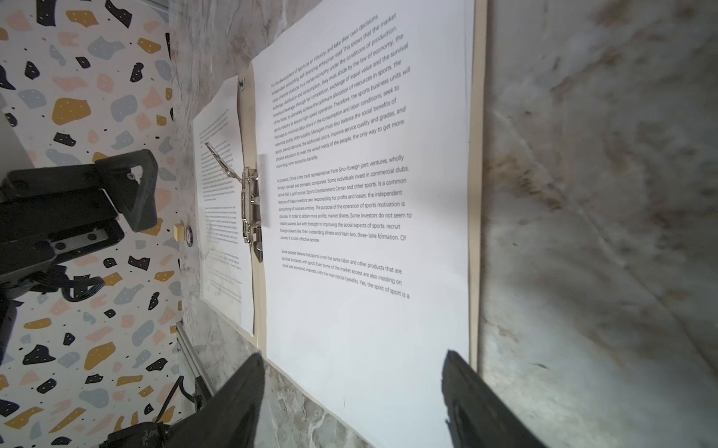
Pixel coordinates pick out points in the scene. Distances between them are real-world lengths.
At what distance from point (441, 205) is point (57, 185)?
0.948ft

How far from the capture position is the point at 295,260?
0.768ft

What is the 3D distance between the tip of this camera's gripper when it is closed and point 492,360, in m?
0.074

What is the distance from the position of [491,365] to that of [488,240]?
0.057 m

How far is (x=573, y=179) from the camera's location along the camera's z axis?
97 mm

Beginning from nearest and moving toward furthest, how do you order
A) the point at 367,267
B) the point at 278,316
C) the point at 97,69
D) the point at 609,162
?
the point at 609,162 < the point at 367,267 < the point at 278,316 < the point at 97,69

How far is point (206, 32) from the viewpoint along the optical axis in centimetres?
37.1

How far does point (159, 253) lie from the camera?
632mm

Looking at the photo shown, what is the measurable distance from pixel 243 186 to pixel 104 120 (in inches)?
18.98

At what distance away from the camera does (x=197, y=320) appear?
52.3cm

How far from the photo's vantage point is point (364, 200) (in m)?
0.171

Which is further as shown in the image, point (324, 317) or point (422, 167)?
point (324, 317)

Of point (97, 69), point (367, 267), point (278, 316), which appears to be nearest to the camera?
point (367, 267)

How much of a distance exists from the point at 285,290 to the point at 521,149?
0.718 ft

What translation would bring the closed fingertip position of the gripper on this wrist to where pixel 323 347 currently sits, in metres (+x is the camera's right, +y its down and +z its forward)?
(-0.025, 0.049, 0.118)

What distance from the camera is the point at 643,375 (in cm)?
8.8

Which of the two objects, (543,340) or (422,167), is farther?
(422,167)

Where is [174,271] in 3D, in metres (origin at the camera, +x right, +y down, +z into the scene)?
(-0.471, 0.123, 0.660)

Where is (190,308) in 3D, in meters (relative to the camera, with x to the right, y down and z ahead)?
(-0.368, 0.183, 0.565)

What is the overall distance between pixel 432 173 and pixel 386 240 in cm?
4.8

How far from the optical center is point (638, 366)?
8.9cm

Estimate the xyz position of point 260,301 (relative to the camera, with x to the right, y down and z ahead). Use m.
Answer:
(-0.110, 0.088, 0.295)

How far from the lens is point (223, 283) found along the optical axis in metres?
0.381

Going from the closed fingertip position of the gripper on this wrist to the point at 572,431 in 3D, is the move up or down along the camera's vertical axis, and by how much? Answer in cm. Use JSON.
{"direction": "down", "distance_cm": 3.0}

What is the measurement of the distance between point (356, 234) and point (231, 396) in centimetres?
11.9

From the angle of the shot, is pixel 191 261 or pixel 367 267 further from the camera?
pixel 191 261

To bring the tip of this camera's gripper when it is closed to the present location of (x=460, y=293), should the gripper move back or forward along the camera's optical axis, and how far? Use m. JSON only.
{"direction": "forward", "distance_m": 0.034}
